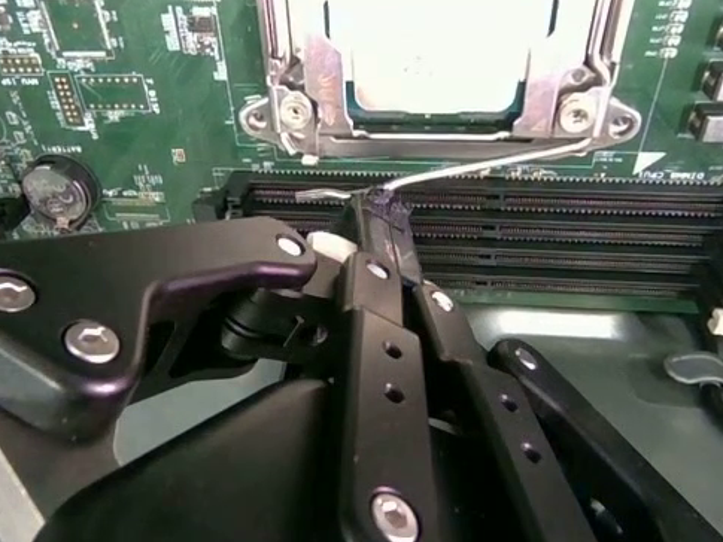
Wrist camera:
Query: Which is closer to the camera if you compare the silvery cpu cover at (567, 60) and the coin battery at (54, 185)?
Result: the silvery cpu cover
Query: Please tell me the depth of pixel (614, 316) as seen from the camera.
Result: 19.2 cm
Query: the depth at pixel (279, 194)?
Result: 16.8 cm
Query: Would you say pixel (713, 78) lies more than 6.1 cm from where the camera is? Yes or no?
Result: yes
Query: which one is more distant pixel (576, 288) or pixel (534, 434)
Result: pixel (576, 288)
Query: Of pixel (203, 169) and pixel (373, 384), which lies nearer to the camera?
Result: pixel (373, 384)
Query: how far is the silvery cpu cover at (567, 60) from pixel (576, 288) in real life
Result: 7.2 cm
